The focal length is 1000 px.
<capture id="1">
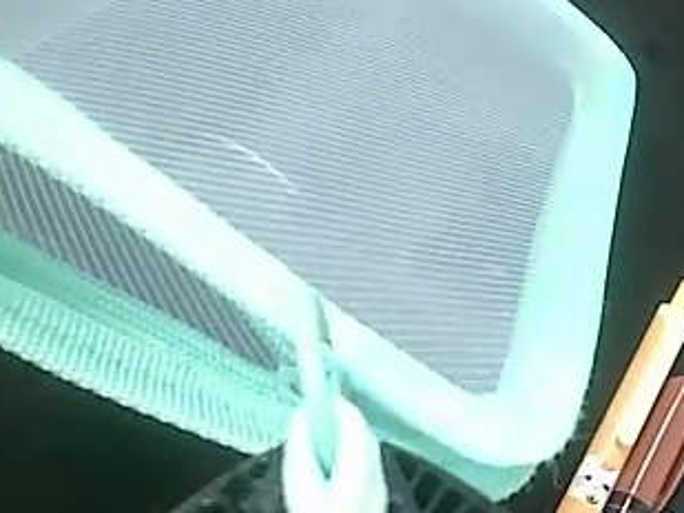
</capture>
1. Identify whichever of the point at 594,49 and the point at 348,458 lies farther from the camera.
point at 594,49
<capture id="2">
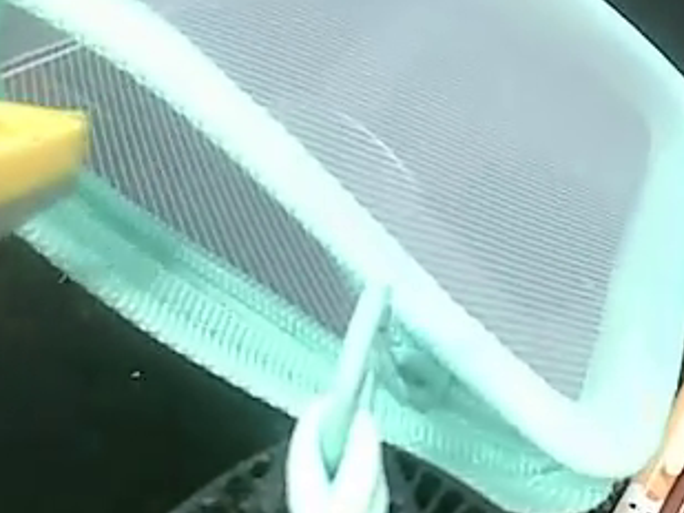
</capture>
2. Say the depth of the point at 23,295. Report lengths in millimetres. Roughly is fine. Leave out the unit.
266
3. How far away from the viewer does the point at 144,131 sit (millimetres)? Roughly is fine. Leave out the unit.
178
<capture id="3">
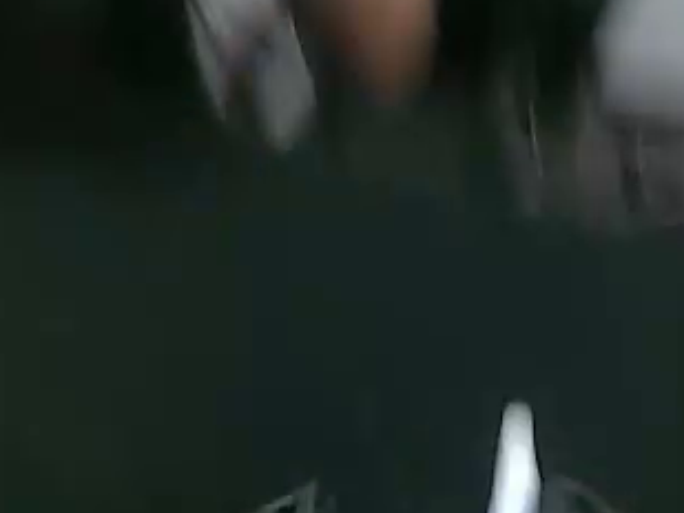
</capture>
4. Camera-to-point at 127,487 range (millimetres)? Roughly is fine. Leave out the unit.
334
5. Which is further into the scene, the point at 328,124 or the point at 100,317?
point at 328,124
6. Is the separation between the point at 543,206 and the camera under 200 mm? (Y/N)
N.
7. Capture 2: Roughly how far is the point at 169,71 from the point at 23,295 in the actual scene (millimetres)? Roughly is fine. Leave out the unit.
146
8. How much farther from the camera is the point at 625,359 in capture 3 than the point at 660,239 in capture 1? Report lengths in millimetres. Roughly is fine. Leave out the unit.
89
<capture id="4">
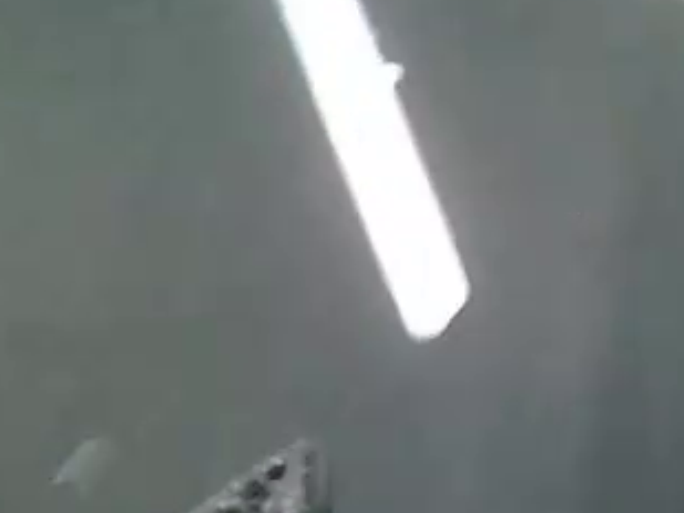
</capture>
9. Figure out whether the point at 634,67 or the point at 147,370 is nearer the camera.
point at 147,370
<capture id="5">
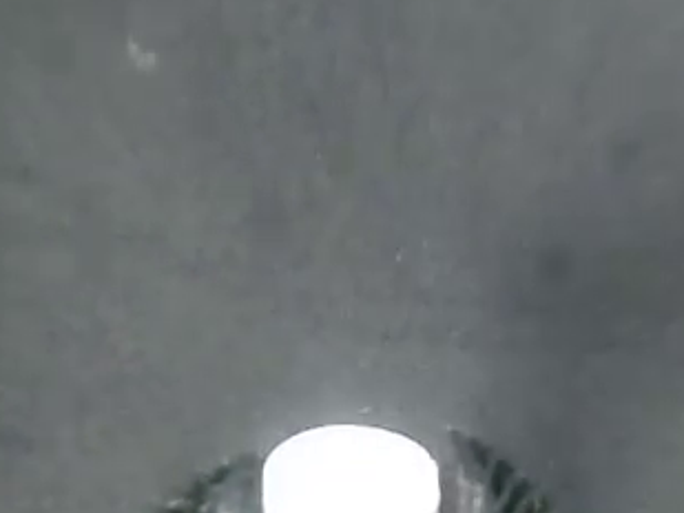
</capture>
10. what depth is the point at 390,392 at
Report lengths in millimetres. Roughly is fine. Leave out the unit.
179
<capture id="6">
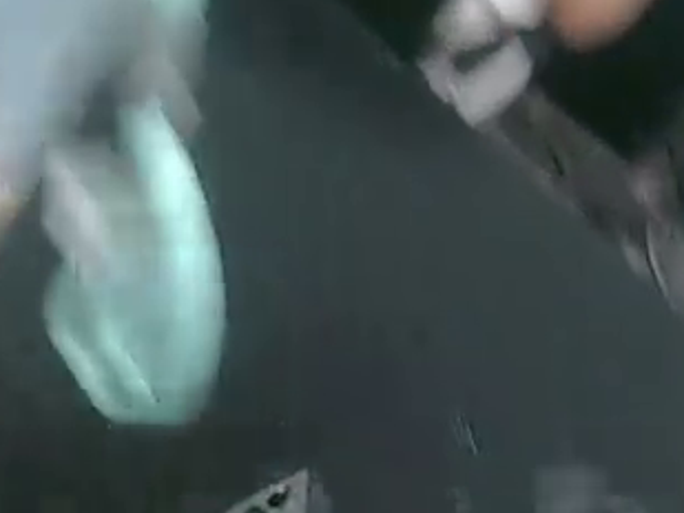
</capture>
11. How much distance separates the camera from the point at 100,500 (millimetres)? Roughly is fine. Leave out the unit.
329
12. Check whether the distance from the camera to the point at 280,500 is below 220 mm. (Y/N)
Y.
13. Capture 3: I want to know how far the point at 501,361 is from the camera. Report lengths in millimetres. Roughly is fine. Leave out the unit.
381
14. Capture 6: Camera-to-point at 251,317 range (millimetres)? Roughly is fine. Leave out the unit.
390
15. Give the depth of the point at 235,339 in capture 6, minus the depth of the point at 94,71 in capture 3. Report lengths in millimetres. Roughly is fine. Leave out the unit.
-101
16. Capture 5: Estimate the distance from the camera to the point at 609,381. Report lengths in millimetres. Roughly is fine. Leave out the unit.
177
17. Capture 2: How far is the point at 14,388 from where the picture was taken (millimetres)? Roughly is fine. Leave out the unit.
257
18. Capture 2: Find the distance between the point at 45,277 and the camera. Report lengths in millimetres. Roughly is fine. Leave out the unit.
269
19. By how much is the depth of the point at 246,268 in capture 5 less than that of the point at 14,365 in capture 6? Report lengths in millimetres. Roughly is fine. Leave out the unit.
171
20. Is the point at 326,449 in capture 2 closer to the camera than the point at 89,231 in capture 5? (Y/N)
Y.
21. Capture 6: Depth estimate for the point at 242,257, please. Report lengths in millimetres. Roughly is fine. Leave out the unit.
404
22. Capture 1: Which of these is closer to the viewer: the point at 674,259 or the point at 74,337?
point at 74,337
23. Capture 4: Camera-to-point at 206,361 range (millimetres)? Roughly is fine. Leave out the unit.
242
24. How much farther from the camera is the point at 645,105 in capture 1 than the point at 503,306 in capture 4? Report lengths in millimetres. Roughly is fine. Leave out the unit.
60
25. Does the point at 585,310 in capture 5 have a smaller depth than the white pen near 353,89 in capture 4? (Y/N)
Y.
